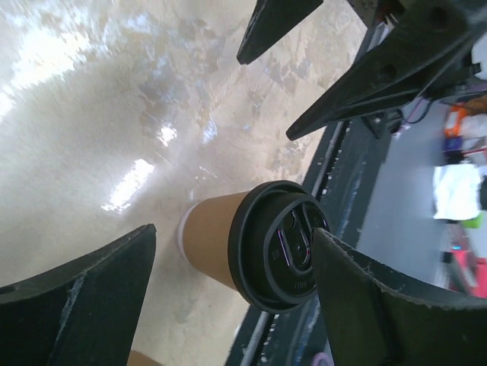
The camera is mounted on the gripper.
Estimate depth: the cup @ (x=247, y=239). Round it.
approximately 18 cm

